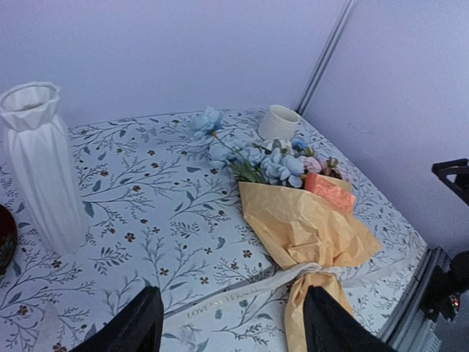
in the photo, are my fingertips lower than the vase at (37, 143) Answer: yes
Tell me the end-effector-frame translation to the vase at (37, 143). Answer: 18.5 cm to the left, then 3.3 cm up, then 11.6 cm forward
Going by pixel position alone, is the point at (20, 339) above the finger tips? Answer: no
